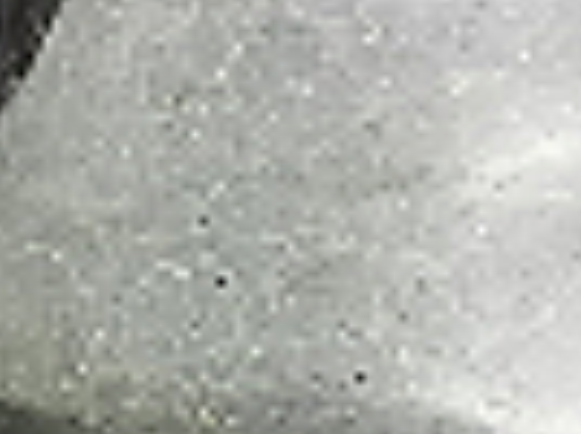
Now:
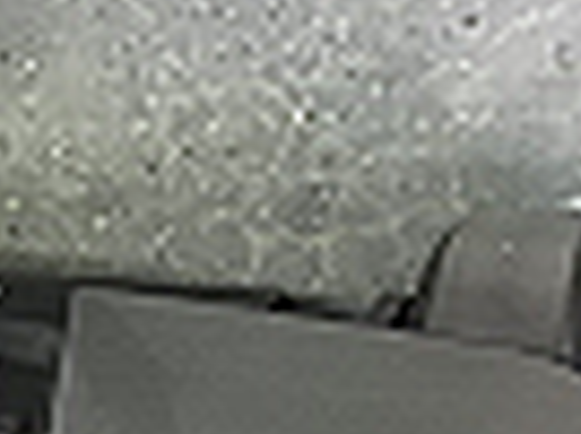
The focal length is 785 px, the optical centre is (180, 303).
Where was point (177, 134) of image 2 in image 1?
[100, 399]
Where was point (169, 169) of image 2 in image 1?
[87, 427]
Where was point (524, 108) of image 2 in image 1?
out of view
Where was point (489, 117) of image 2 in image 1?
out of view
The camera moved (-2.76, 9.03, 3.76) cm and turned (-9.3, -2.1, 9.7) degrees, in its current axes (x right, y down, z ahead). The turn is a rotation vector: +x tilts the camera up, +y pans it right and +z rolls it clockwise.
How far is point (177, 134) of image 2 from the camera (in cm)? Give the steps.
Match in image 1: (100, 399)
Lens distortion: small
Corrected for the turn = (100, 399) rotated by (9.3, 2.1, -9.7) degrees = (136, 281)
Disparity in y = 281 - 134 = 147 px
Pixels from centre = 281 - 303 = -22 px
Depth = (focal length * move down - pixels from centre * move ahead) / disparity = (785 * 9.03 - (-22) * 3.76) / 147 = (7088.55 - (-82.72)) / 147 = 7171.27 / 147 = 48.8 cm
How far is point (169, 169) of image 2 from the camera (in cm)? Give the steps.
Match in image 1: (87, 427)
Lens distortion: small
Corrected for the turn = (87, 427) rotated by (9.3, 2.1, -9.7) degrees = (128, 310)
Disparity in y = 310 - 169 = 141 px
Pixels from centre = 310 - 303 = 7 px
Depth = (focal length * move down - pixels from centre * move ahead) / disparity = (785 * 9.03 - 7 * 3.76) / 141 = (7088.55 - 26.32) / 141 = 7062.23 / 141 = 50.1 cm
